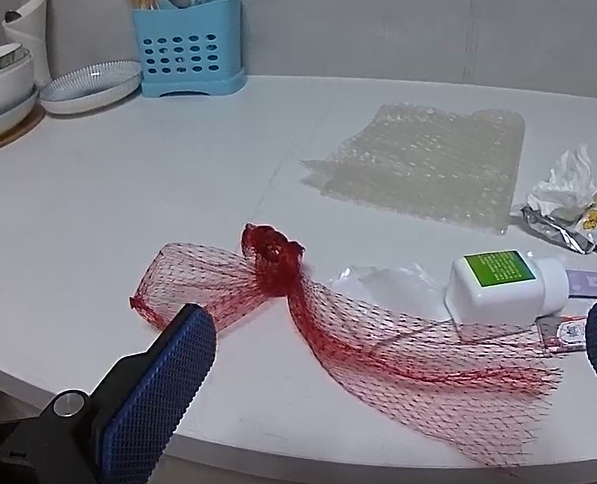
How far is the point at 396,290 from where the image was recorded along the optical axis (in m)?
0.297

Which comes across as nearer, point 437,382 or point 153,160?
point 437,382

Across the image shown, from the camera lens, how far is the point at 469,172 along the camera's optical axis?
40.7cm

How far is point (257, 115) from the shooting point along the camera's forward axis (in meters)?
0.547

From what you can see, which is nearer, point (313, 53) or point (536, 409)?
point (536, 409)

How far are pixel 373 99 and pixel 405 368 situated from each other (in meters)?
0.409

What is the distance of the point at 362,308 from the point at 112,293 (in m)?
0.178

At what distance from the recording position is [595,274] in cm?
27.4

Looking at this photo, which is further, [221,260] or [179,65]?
[179,65]

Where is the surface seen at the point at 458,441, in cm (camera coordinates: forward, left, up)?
(20.6, -7.5, -10.3)

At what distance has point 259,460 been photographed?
223 millimetres

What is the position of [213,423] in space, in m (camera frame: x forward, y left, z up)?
(0.231, 0.049, -0.097)

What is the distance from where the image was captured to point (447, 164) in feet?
1.380

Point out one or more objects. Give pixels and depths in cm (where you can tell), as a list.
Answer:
- green label (499, 267): 24.3 cm
- white worktop (31, 231): 38.3 cm
- bubble wrap (434, 164): 42.2 cm
- red mesh bag (374, 336)

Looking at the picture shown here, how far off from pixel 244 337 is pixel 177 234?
124 mm

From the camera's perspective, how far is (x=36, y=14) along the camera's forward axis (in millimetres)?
621

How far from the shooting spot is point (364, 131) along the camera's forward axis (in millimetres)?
486

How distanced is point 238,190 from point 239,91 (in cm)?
26.3
